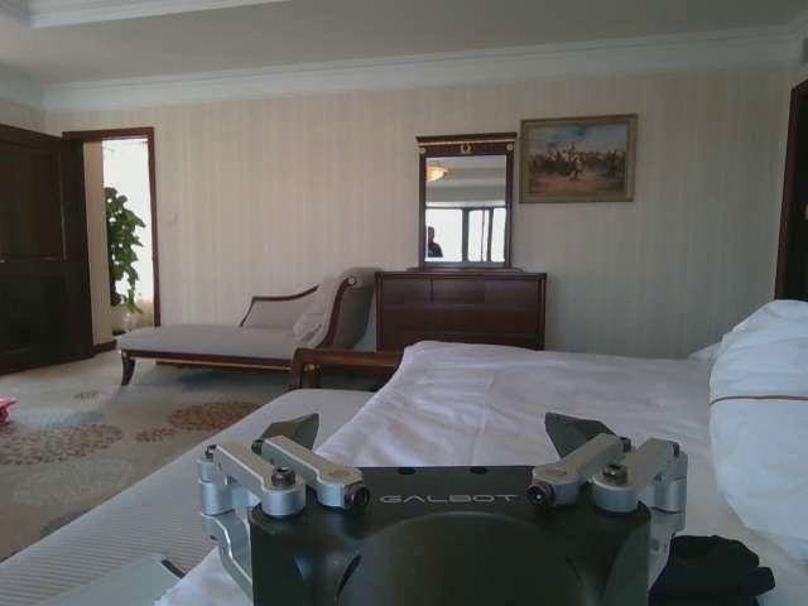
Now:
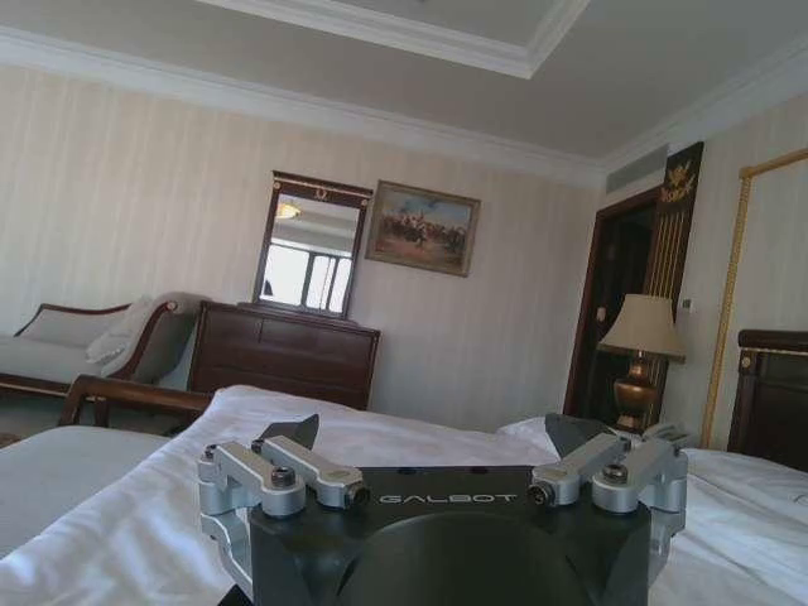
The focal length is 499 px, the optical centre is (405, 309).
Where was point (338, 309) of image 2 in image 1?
[501, 259]
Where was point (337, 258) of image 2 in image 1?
[491, 208]
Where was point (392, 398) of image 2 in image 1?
[569, 339]
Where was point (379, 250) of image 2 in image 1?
[532, 192]
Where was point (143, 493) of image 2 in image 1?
[369, 429]
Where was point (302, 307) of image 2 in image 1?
[465, 262]
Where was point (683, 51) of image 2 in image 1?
out of view
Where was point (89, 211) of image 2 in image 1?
[271, 211]
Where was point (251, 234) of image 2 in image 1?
[407, 201]
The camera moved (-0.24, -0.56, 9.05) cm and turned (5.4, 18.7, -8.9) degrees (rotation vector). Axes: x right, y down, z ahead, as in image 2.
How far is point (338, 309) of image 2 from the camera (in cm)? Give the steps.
Same point in image 1: (501, 259)
Lens distortion: small
Corrected for the turn = (501, 259) rotated by (-5.4, -18.7, 8.9) degrees = (340, 309)
Shift in x = 340 - 338 = 2 px, too small to triangulate
Estimated depth ≈ 366.0 cm
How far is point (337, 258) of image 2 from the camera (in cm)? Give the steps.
Same point in image 1: (491, 208)
Lens distortion: small
Corrected for the turn = (491, 208) rotated by (-5.4, -18.7, 8.9) degrees = (338, 258)
Shift in x = 338 - 337 = 1 px, too small to triangulate
Estimated depth ≈ 365.8 cm
